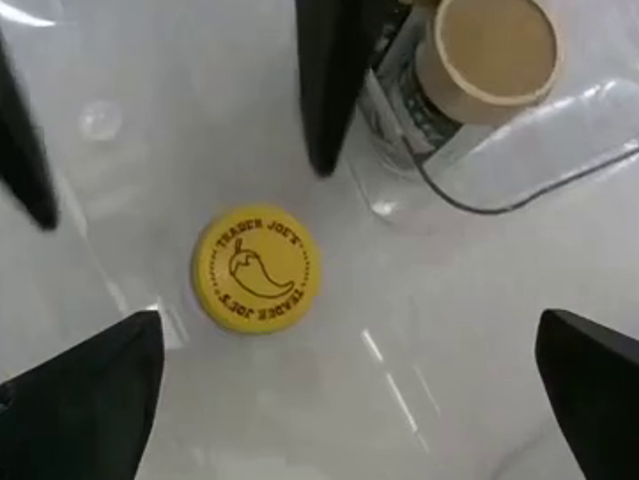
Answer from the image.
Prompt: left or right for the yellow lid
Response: left

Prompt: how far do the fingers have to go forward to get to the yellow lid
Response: 102 millimetres

